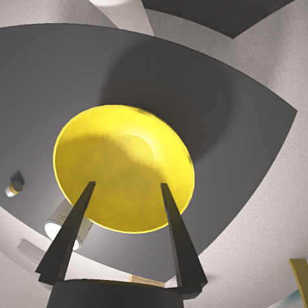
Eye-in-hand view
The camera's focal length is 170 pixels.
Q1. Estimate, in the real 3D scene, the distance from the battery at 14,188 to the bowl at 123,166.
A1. 30.3 cm

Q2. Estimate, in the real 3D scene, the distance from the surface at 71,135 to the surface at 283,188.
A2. 136.0 cm

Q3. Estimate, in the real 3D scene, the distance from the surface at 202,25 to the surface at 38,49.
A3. 80.1 cm

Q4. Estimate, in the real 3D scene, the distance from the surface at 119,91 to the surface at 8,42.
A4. 28.6 cm

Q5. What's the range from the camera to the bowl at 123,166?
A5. 27.7 cm

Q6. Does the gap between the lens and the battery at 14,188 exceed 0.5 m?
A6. no

